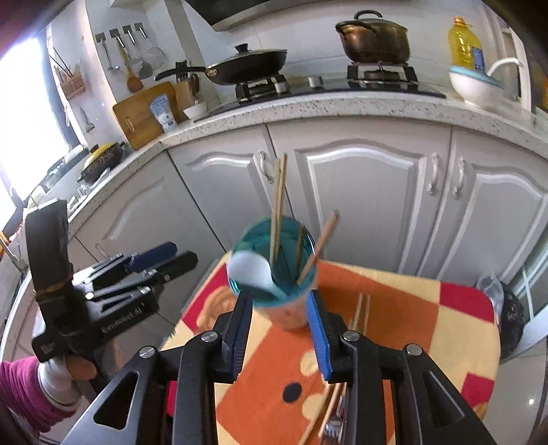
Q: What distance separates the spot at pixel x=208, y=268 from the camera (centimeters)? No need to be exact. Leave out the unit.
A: 101
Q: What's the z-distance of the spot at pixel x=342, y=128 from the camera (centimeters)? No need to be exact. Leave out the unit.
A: 41
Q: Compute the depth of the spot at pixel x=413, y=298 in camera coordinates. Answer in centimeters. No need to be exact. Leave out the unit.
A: 29
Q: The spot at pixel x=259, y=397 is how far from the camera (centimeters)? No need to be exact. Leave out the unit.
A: 26
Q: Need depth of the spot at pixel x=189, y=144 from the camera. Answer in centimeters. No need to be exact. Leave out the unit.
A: 62
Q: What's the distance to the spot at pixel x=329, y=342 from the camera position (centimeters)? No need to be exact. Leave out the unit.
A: 8
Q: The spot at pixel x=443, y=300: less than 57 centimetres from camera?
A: yep
